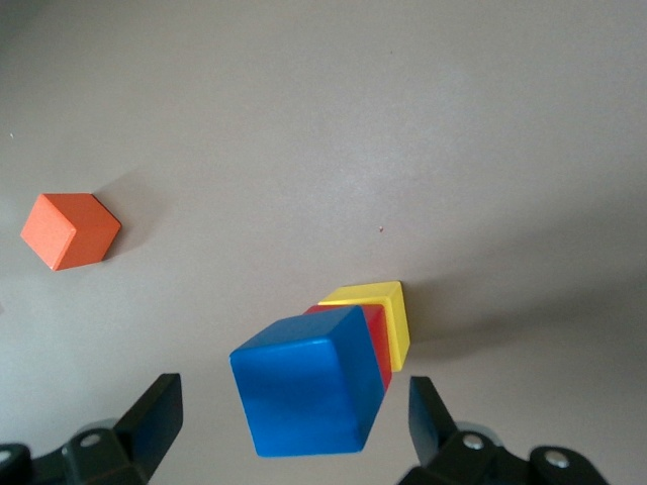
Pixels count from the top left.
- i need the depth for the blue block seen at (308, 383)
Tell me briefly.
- The blue block seen at (308, 383) is at a depth of 6.2 in.
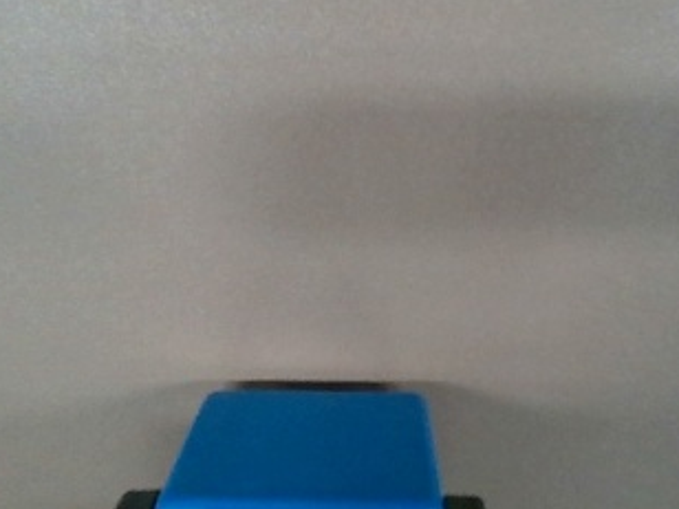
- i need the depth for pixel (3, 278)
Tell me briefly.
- Pixel (3, 278) is at a depth of 7.8 in.
